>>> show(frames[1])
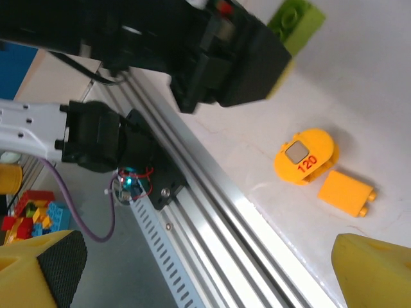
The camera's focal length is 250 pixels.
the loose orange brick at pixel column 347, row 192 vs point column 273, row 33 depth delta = 3.0 inches
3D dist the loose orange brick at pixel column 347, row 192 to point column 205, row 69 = 7.1 inches
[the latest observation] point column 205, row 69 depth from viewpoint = 5.7 inches
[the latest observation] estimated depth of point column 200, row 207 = 13.9 inches
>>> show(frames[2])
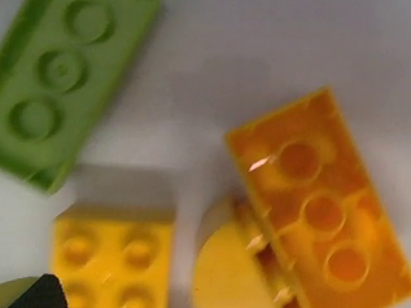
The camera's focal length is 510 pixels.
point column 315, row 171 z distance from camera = 5.4 inches
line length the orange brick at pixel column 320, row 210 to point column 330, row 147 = 0.7 inches
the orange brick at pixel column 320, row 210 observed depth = 5.5 inches
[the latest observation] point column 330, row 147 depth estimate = 5.4 inches
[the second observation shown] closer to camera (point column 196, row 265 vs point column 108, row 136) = Point column 196, row 265
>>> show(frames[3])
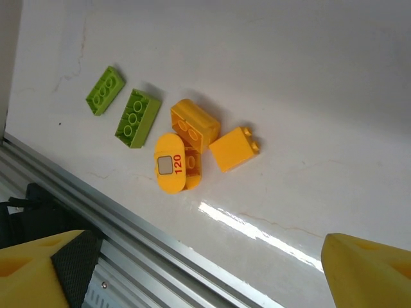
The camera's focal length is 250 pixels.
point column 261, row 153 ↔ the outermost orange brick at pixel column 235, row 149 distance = 1.0 inches
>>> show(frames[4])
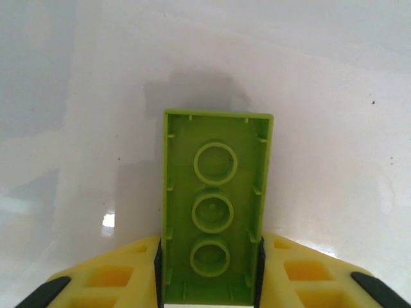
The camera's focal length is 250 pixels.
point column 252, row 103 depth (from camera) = 3.3 inches
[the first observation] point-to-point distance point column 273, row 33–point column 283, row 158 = 5.4 inches
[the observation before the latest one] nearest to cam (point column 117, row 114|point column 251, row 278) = Point column 251, row 278
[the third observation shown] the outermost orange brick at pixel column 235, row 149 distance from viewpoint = 9.5 inches
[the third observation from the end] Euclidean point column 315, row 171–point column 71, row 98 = 2.8 inches
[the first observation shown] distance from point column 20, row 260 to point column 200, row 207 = 11.5 inches
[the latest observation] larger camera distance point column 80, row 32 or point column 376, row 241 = Point column 376, row 241
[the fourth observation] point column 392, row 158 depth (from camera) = 3.6 inches
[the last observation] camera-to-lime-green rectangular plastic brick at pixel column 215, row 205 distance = 3.1 inches
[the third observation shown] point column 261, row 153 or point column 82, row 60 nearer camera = Point column 261, row 153
